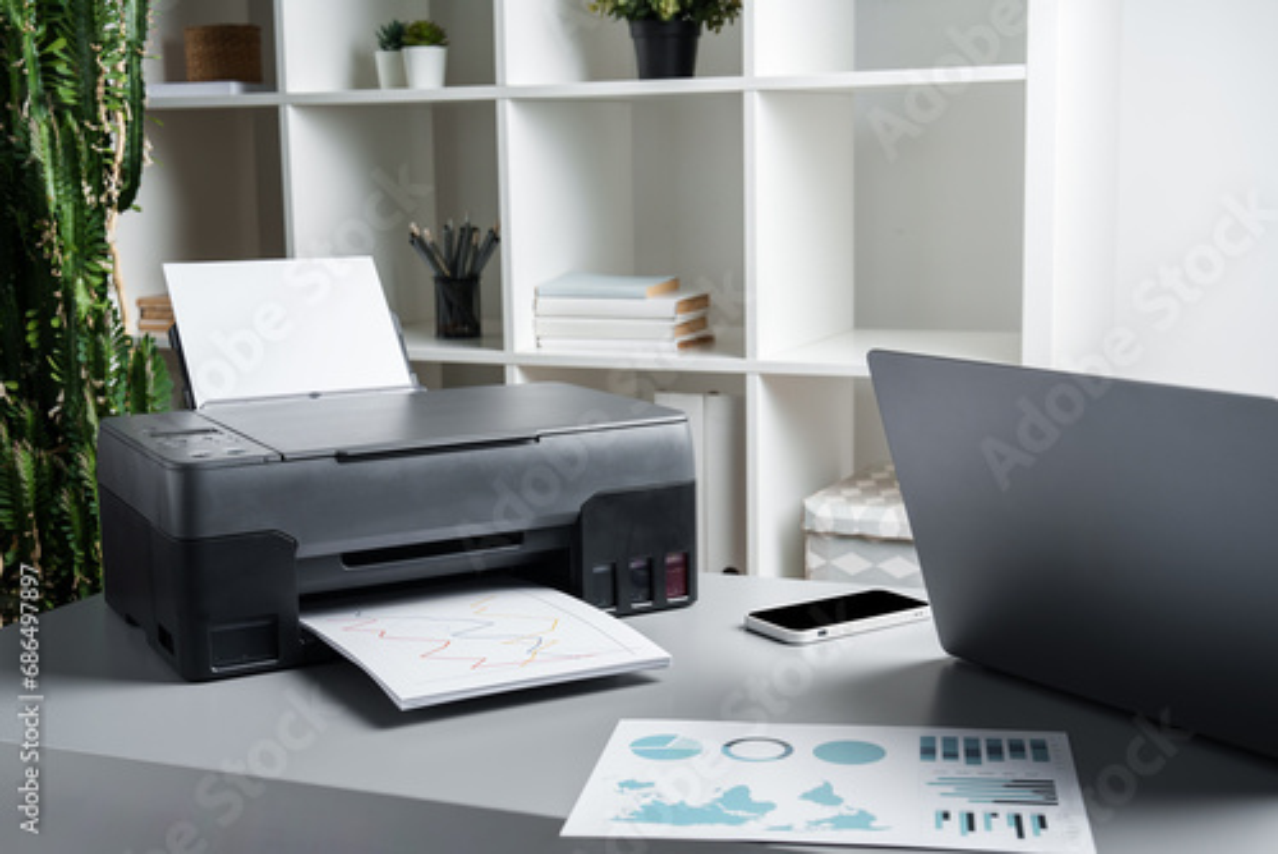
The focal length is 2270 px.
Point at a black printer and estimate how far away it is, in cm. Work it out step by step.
Pixel: (364, 474)
Opposite edges: (98, 464), (691, 494)
Span in pixels = √((691 - 98)² + (494 - 464)²) = 594 px
Actual span ≈ 49.2 cm
Distance = focal length × actual span / span in pixels = 2270 × 49.2 / 594 = 188.0 cm
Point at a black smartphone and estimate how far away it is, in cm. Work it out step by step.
Pixel: (837, 617)
Opposite edges: (747, 627), (929, 607)
Span in pixels = √((929 - 747)² + (627 - 607)²) = 183 px
Actual span ≈ 15.2 cm
Distance = focal length × actual span / span in pixels = 2270 × 15.2 / 183 = 188.5 cm
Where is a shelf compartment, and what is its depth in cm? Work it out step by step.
Pixel: (885, 213)
Opposite edges: (755, 254), (1023, 170)
Span in pixels = √((1023 - 755)² + (254 - 170)²) = 281 px
Actual span ≈ 36.6 cm
Distance = focal length × actual span / span in pixels = 2270 × 36.6 / 281 = 295.7 cm
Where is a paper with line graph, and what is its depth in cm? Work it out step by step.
Pixel: (481, 640)
Opposite edges: (302, 622), (668, 655)
Span in pixels = √((668 - 302)² + (655 - 622)²) = 367 px
Actual span ≈ 28.7 cm
Distance = focal length × actual span / span in pixels = 2270 × 28.7 / 367 = 177.5 cm
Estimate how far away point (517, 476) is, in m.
1.871
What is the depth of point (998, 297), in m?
2.954
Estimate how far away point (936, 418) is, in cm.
165.8
